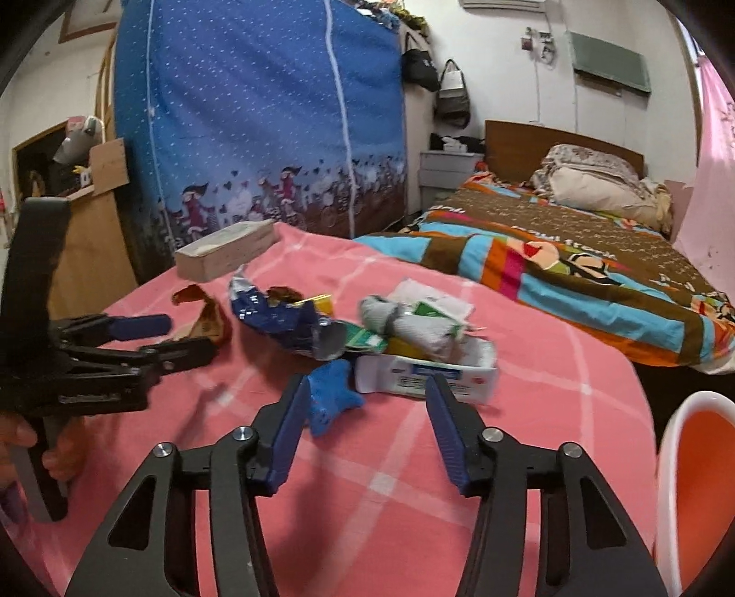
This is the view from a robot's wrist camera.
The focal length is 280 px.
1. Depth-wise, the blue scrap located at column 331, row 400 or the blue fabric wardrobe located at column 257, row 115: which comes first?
The blue scrap
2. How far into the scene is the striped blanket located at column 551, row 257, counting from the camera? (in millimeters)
488 mm
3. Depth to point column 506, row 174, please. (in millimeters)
1840 mm
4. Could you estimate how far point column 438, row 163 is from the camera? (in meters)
1.823 m
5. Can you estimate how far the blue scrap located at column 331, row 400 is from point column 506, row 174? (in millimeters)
2313 mm
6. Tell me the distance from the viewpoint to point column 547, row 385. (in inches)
5.8 in
